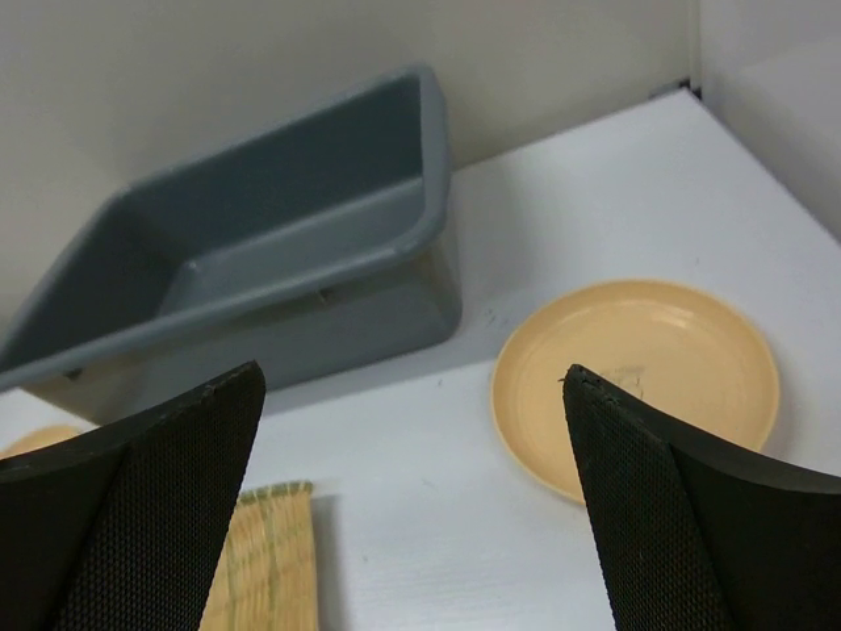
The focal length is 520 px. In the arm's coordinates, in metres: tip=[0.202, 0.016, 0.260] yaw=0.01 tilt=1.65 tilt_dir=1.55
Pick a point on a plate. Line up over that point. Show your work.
Plate: at (664, 341)
Going straight down, the gripper lands at: (581, 611)
Error right in the picture ~ 0.102 m
Error up in the picture ~ 0.183 m
Picture right, in the arm's axes = (cos(yaw), sin(yaw)) = (cos(0.01), sin(0.01)) = (1.000, 0.010)
Picture up, in the arm's axes = (-sin(yaw), cos(yaw)) = (-0.010, 1.000)
Move = error right * picture right + error up * picture up = 0.102 * (1.000, 0.010) + 0.183 * (-0.010, 1.000) = (0.100, 0.184) m
Target = tip + move = (0.202, 0.016) + (0.100, 0.184) = (0.302, 0.200) m
Distance to move = sqrt(0.100**2 + 0.184**2) = 0.209 m
Lined up to begin with (within 0.02 m)? 0.209 >= 0.02, so no
